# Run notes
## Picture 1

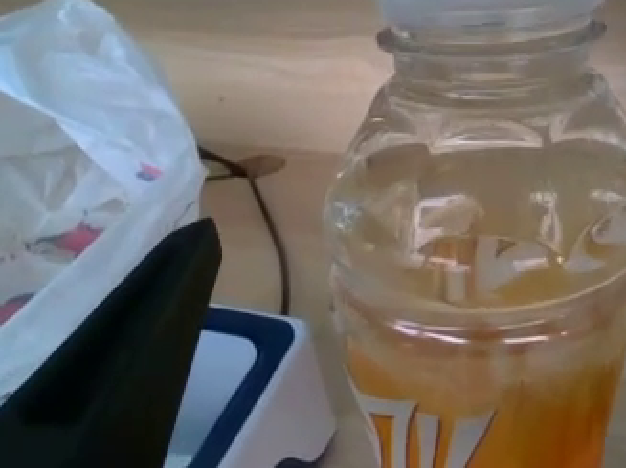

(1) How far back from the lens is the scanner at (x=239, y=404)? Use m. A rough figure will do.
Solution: 0.22m.
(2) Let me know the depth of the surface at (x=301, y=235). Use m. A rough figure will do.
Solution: 0.46m.
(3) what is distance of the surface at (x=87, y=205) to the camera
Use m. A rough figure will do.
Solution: 0.53m.
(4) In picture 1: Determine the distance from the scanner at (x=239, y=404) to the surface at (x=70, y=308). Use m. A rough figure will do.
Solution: 0.12m.
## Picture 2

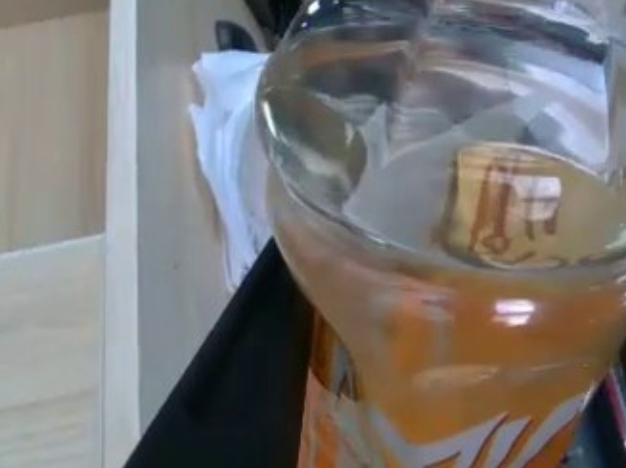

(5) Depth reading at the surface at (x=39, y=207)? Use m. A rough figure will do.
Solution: 1.11m.
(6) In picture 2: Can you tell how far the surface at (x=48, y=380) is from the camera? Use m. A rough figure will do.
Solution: 0.29m.
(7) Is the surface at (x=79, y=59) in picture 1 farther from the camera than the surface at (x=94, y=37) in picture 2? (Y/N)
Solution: N.
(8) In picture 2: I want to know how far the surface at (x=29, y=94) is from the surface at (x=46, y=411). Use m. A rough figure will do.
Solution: 1.08m.
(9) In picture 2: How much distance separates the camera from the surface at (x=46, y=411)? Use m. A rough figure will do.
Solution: 0.28m.
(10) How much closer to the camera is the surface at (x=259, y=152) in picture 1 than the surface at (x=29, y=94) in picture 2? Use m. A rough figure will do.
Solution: 0.63m.
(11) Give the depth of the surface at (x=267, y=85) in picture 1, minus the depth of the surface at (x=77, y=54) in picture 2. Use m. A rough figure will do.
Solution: -0.68m.
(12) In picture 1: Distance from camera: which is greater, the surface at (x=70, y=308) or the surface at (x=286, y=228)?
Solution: The surface at (x=286, y=228).
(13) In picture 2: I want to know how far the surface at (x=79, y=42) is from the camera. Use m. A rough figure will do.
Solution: 1.27m.
